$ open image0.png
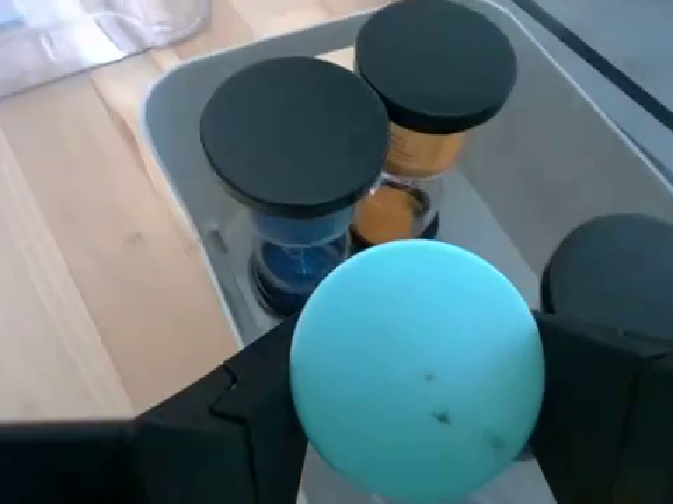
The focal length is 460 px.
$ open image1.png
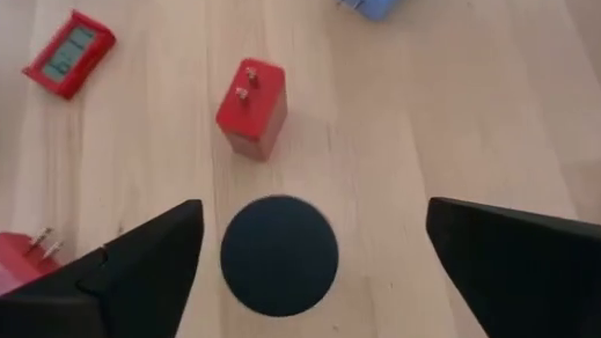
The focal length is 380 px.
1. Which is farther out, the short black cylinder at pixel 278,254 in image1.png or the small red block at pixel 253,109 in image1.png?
The small red block.
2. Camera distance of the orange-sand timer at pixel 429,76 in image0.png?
12.3 cm or so.
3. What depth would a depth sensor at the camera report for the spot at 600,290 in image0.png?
Close to 9.7 cm.
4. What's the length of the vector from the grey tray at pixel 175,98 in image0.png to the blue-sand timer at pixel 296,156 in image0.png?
Around 6.5 cm, point to point.
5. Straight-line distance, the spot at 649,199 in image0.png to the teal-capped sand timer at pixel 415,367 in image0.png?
11.0 cm
